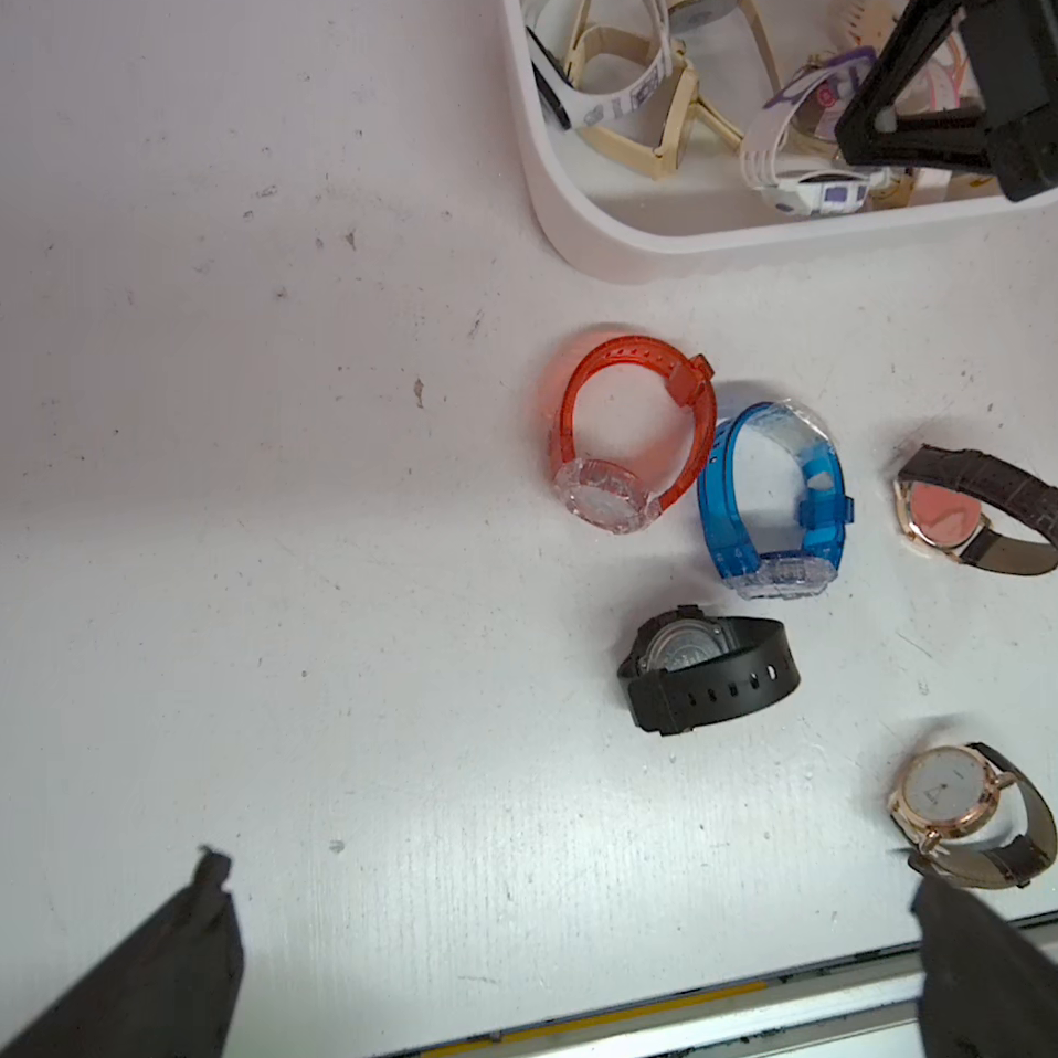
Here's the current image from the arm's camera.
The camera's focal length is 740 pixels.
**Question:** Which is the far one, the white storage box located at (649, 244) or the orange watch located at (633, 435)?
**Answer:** Probably the orange watch.

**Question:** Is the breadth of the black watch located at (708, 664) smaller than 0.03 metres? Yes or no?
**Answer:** no

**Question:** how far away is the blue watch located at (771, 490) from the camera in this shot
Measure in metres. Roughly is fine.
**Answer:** The blue watch located at (771, 490) sits about 0.33 metres away.

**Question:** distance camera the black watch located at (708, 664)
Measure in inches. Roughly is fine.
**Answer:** About 10 inches from the camera.

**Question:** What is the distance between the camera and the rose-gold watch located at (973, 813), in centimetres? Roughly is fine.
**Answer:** It's about 29 centimetres away.

